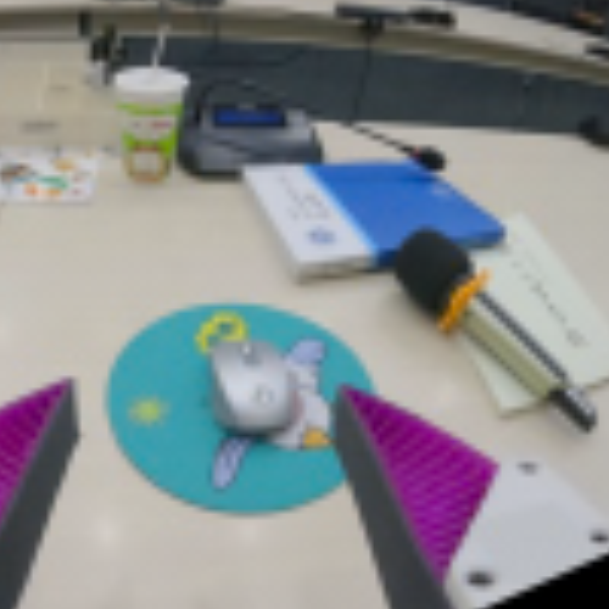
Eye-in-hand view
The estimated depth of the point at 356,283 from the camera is 57 centimetres.
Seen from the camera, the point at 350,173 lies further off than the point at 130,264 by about 18 centimetres.
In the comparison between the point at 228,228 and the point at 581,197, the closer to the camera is the point at 228,228.
